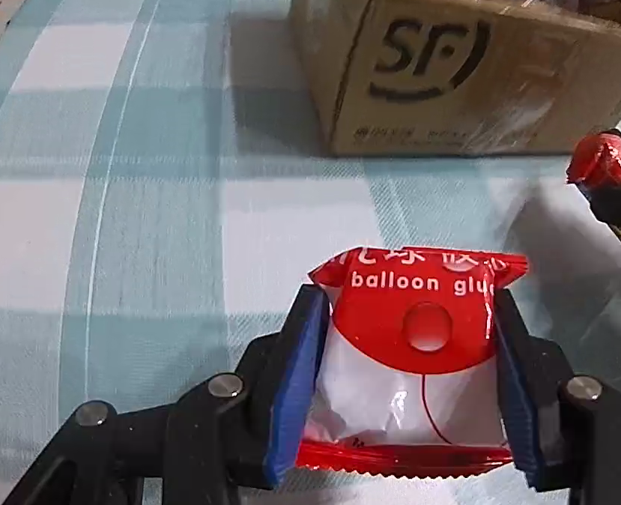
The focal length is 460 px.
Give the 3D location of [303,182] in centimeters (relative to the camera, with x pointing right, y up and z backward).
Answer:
(-0.4, 4.1, -27.1)

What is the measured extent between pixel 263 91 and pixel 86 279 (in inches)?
6.98

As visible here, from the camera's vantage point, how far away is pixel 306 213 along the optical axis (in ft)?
0.85

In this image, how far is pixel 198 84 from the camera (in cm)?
30.5

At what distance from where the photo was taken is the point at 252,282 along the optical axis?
23.2 cm

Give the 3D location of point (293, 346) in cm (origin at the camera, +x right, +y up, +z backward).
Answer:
(-0.4, -1.9, -9.5)

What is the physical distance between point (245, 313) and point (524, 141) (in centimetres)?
21.9

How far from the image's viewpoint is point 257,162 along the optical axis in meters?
0.27

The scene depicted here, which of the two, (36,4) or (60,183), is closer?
(60,183)

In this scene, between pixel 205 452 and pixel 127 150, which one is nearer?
pixel 205 452

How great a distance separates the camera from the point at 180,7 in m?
0.36

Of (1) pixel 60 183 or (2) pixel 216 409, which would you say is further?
(1) pixel 60 183

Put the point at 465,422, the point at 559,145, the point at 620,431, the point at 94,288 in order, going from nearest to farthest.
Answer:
the point at 620,431
the point at 465,422
the point at 94,288
the point at 559,145

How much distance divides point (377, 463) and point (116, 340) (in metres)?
0.15

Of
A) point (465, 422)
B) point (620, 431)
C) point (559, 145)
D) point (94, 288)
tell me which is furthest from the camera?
point (559, 145)

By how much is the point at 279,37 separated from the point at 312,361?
318mm

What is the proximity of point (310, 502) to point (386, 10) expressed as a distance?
0.23m

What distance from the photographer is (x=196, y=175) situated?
262 mm

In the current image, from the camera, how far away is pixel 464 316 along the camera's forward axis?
0.11 meters

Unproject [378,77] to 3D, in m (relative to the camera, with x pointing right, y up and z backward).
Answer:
(0.034, 0.092, -0.230)

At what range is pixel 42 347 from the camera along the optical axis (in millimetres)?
194

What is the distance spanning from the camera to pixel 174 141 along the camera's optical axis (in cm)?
27.3

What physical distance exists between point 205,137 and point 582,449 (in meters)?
0.26
